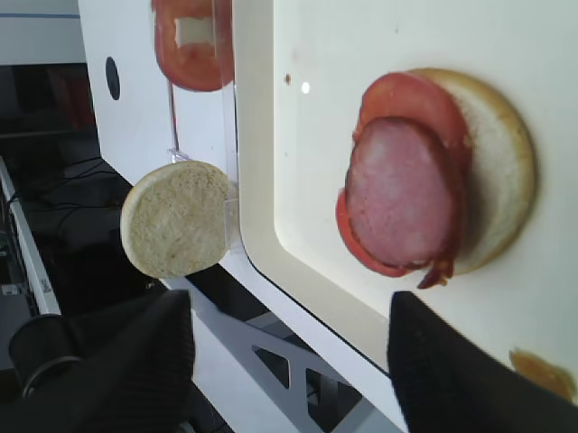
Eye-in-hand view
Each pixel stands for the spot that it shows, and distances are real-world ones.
Distance from pixel 386,400 to pixel 217,56? 235 millimeters.
Distance from pixel 237,244 to pixel 513,115? 216 millimeters.
Distance from pixel 446,315 to pixel 128,83? 473 millimeters.
Give me the depth of pixel 386,400. 263 millimeters.
For this photo, is pixel 513,115 or pixel 217,56 closer to the camera? Pixel 513,115.
